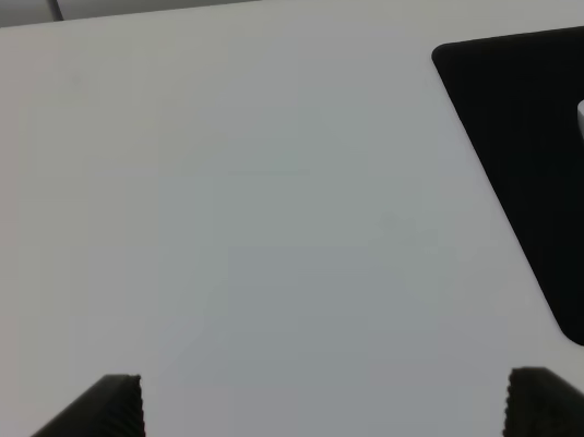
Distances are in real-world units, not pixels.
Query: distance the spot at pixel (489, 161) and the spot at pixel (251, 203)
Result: 0.171 meters
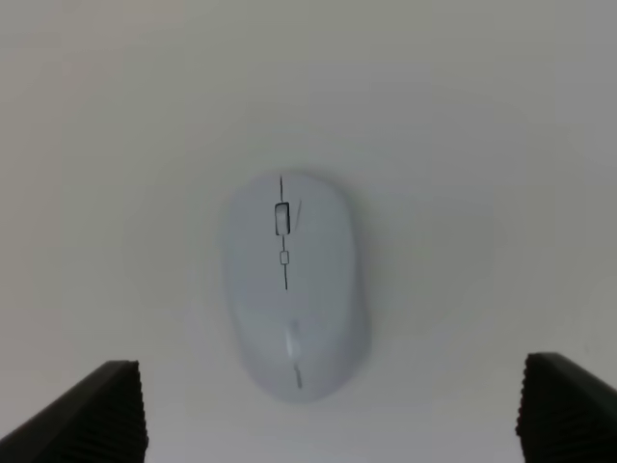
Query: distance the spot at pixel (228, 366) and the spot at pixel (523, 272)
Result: 0.133 meters
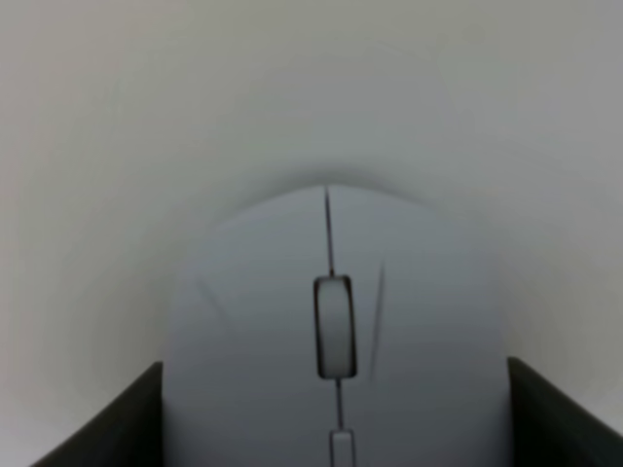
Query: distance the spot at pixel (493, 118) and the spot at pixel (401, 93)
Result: 0.017 meters
